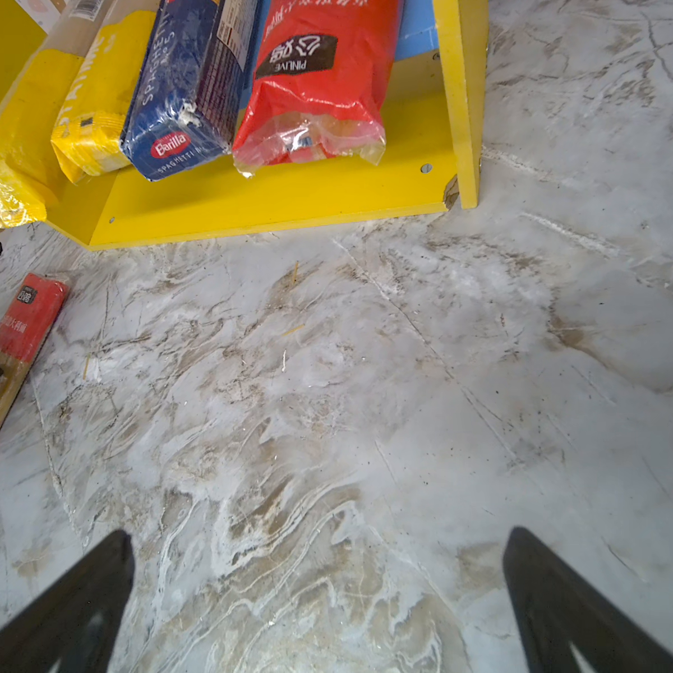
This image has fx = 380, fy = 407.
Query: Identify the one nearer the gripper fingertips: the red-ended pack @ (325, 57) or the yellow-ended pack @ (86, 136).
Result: the red-ended pack
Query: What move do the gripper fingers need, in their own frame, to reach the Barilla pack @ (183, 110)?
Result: left by 2.7 inches, up by 3.8 inches and forward by 6.6 inches
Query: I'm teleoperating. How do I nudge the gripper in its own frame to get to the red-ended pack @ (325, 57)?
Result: right by 0.2 inches, up by 4.5 inches and forward by 5.6 inches
